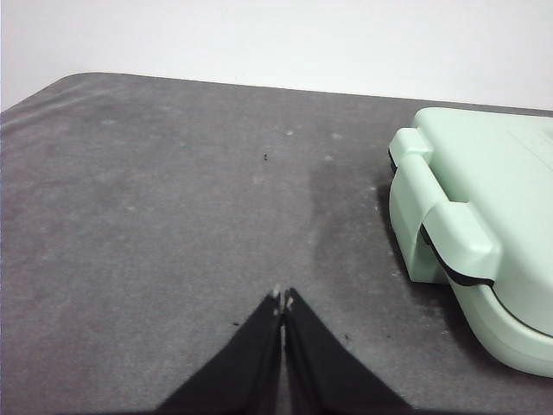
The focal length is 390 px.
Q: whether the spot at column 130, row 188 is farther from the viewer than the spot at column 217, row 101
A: No
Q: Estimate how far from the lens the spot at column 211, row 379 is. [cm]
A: 7.4 cm or so.
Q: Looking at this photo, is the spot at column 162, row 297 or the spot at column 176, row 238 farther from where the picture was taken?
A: Farther: the spot at column 176, row 238
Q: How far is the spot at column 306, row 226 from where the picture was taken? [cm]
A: That's 35.6 cm.
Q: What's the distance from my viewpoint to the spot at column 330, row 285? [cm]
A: Roughly 29.6 cm from the viewpoint.
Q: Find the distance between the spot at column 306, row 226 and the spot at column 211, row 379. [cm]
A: roughly 28.4 cm
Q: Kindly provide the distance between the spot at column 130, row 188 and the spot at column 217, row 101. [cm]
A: It's about 27.8 cm.
